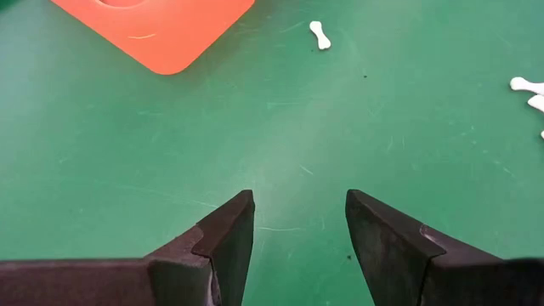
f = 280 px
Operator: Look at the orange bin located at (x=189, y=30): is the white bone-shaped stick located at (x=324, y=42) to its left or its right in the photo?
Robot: right
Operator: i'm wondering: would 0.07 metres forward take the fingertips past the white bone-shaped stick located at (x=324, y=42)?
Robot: no
